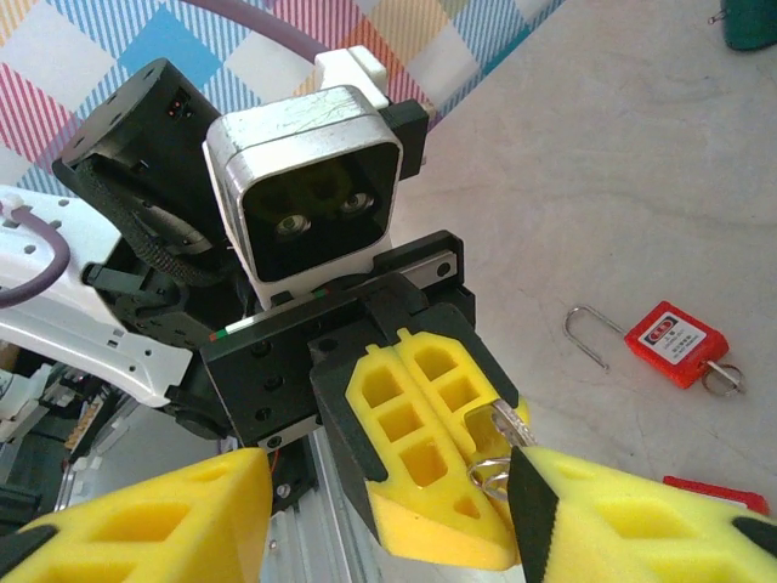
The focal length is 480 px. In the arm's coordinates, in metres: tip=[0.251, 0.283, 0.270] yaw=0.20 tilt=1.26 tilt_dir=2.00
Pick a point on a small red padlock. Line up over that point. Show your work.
Small red padlock: pixel (671, 341)
Going straight down, the gripper lands at: (476, 518)
Gap right in the picture ≈ 0.057 m
Gap up in the picture ≈ 0.144 m
Picture right, in the arm's axes = (cos(yaw), sin(yaw)) = (cos(0.20), sin(0.20)) = (0.980, 0.199)
Picture up, in the arm's axes = (-sin(yaw), cos(yaw)) = (-0.199, 0.980)
Move = gap right × picture right + gap up × picture up = 0.057 × (0.980, 0.199) + 0.144 × (-0.199, 0.980) = (0.027, 0.152) m
Goal = tip + move = (0.251, 0.283) + (0.027, 0.152) = (0.278, 0.435) m
Distance to move = √(0.027² + 0.152²) = 0.154 m
Lined up before the move (within 0.02 m)? 0.154 ≥ 0.02, so no
